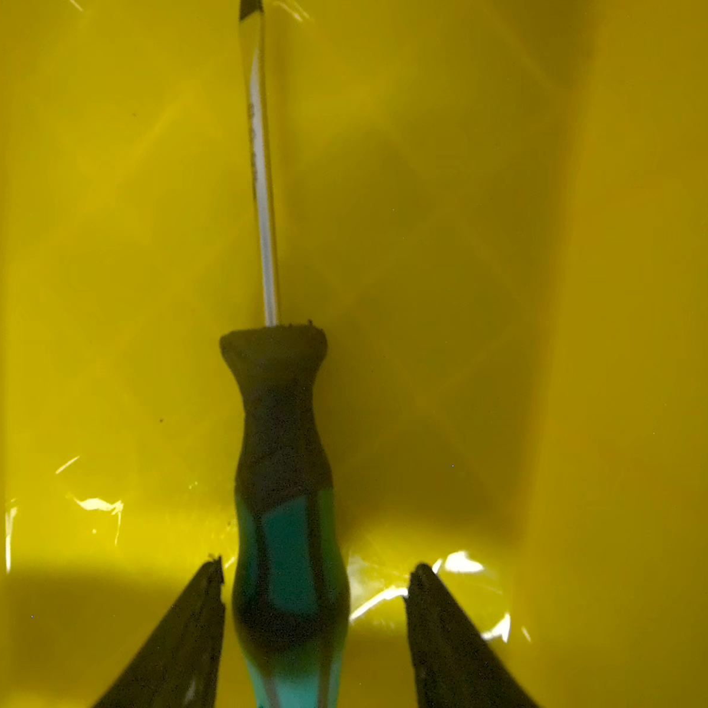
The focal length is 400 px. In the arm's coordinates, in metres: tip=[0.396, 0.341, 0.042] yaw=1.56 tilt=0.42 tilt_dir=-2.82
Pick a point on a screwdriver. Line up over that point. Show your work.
Screwdriver: at (292, 583)
Spot straight below the gripper: (316, 579)
Error right in the picture ≈ -0.002 m
Error up in the picture ≈ 0.009 m
Picture right, in the arm's axes = (cos(yaw), sin(yaw)) = (cos(1.56), sin(1.56)) = (0.011, 1.000)
Picture up, in the arm's axes = (-sin(yaw), cos(yaw)) = (-1.000, 0.011)
Move = error right × picture right + error up × picture up = -0.002 × (0.011, 1.000) + 0.009 × (-1.000, 0.011) = (-0.009, -0.002) m
Target = tip + move = (0.396, 0.341) + (-0.009, -0.002) = (0.387, 0.339) m
Distance to move = √((-0.009)² + (-0.002)²) = 0.009 m
Lined up already (within 0.02 m)? 0.009 < 0.02, so yes
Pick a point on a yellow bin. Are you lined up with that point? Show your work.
Yellow bin: at (13, 411)
Spot straight below the gripper: (316, 579)
Error right in the picture ≈ -0.094 m
Error up in the picture ≈ 0.032 m
Picture right, in the arm's axes = (cos(yaw), sin(yaw)) = (cos(1.56), sin(1.56)) = (0.011, 1.000)
Picture up, in the arm's axes = (-sin(yaw), cos(yaw)) = (-1.000, 0.011)
Move = error right × picture right + error up × picture up = -0.094 × (0.011, 1.000) + 0.032 × (-1.000, 0.011) = (-0.033, -0.094) m
Target = tip + move = (0.396, 0.341) + (-0.033, -0.094) = (0.363, 0.247) m
Distance to move = √((-0.033)² + (-0.094)²) = 0.100 m
Lined up (within 0.02 m)? 0.100 ≥ 0.02, so no
